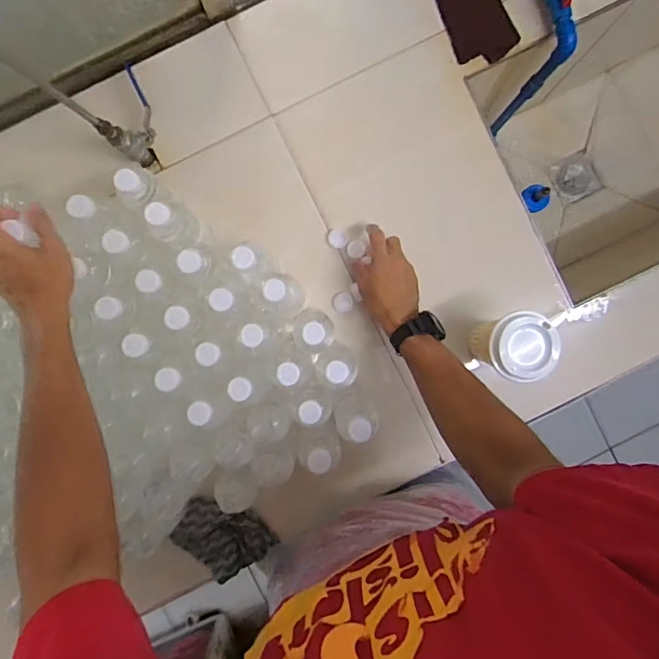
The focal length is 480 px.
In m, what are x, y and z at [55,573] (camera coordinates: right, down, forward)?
(-0.210, 0.186, 0.366)

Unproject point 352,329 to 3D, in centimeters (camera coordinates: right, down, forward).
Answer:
(3.4, 0.1, 72.9)

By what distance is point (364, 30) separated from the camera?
2.505 feet

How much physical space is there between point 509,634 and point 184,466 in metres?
0.425

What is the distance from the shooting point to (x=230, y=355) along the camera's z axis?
61.2 cm

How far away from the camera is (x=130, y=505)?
1.964 feet

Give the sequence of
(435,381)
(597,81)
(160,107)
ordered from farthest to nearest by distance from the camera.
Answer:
(597,81)
(160,107)
(435,381)

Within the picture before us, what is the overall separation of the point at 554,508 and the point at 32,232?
56.6 centimetres

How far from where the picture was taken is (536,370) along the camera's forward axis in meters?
0.599

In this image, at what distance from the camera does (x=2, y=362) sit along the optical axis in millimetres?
572

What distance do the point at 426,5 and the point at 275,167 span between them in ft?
1.119

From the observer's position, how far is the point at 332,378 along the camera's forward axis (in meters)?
0.570

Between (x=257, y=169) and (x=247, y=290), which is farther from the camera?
(x=257, y=169)

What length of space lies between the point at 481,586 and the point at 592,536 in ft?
0.264

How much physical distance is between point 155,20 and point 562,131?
3.005 ft

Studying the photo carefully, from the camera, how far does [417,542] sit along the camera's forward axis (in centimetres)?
43.5

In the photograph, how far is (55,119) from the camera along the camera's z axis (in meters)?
0.840

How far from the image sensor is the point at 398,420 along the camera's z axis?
29.03 inches

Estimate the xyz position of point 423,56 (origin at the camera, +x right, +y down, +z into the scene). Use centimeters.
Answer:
(15.0, -43.5, 76.3)

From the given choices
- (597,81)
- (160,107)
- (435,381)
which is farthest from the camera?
(597,81)

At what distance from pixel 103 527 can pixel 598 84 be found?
49.67 inches

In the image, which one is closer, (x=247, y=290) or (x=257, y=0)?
(x=247, y=290)

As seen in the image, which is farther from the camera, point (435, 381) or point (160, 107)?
point (160, 107)
